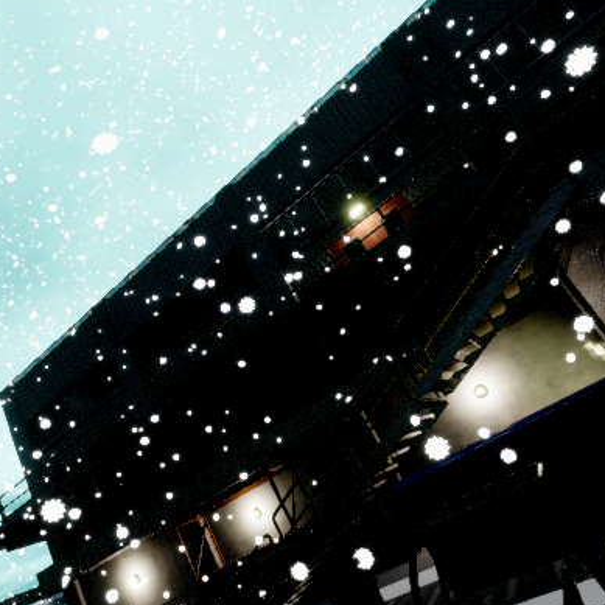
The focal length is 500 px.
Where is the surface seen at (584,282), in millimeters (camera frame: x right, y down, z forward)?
(7095, -428, 13461)

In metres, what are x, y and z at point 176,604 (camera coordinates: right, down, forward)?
(-4.71, 11.24, 17.04)

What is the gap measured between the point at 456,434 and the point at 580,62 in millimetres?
13666

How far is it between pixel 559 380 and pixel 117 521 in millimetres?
18201

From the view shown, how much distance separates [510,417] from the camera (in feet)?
49.4

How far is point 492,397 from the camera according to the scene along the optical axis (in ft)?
50.4

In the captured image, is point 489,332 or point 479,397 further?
point 479,397

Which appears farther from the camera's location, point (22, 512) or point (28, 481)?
point (28, 481)

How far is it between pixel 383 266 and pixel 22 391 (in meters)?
19.8

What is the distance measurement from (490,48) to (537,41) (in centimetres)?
130

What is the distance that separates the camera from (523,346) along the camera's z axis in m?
15.3

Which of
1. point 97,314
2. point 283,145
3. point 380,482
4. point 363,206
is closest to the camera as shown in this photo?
point 380,482

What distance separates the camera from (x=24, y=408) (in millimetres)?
24131

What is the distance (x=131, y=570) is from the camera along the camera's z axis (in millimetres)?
19863

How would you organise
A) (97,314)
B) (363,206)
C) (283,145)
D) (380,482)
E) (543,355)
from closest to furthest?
(380,482), (543,355), (363,206), (283,145), (97,314)

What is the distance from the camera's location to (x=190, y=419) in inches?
767

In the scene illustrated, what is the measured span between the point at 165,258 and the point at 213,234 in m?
2.63

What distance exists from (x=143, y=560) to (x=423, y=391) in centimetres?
1708

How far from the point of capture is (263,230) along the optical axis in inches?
777

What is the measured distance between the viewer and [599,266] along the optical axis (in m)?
11.1

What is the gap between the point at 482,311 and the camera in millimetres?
8407

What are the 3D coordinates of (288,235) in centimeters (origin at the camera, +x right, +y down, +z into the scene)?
(-62, -245, 1934)

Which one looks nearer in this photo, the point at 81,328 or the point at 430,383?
the point at 430,383
